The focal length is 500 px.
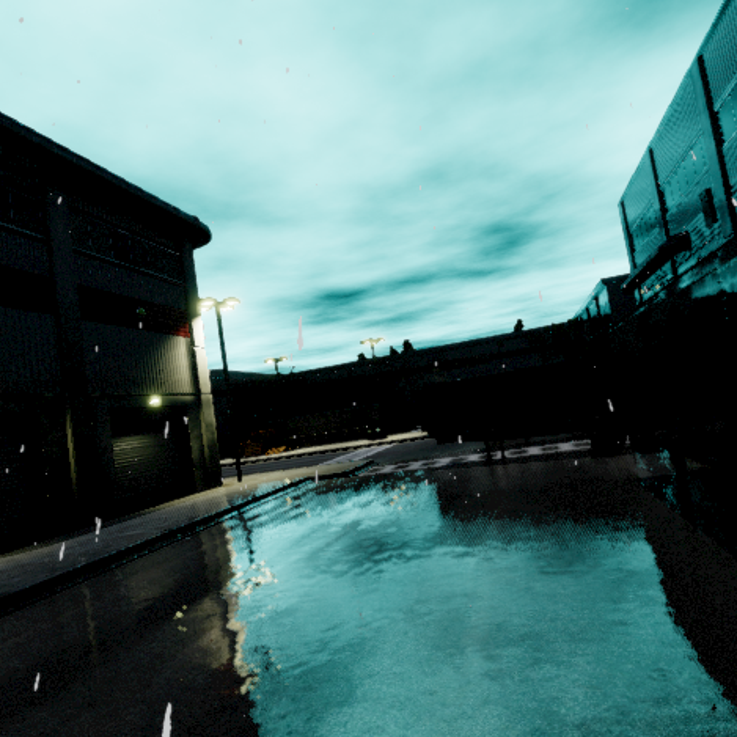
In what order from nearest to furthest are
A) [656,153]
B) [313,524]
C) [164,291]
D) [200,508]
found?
[313,524] → [200,508] → [164,291] → [656,153]

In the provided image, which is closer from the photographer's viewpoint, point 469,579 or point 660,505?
point 469,579

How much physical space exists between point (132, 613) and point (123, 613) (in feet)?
0.74

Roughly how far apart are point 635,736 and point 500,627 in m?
2.21

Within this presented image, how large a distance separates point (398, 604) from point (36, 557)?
12.0 metres

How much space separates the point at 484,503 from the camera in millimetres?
13004

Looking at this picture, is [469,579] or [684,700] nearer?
[684,700]

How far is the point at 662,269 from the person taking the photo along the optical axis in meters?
29.8

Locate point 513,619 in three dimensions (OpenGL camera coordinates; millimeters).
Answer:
(1764, -3071, -6018)

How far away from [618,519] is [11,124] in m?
21.4

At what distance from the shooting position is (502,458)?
22.0 metres

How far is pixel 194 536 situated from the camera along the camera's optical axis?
1485cm

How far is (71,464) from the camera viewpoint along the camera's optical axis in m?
18.4

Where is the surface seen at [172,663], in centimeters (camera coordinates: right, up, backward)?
(-248, -375, -635)

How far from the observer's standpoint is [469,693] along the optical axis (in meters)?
4.63

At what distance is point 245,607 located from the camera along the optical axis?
8.01m

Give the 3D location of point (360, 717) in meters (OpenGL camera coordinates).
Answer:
(-0.07, -3.21, -4.55)

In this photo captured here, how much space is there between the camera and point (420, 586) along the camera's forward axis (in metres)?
7.66

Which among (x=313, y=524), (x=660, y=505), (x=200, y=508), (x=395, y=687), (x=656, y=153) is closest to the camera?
(x=395, y=687)

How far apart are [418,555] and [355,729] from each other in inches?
199

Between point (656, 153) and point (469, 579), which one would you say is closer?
point (469, 579)

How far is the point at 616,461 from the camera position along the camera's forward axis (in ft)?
53.7

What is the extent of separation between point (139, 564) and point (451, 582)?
27.6 ft
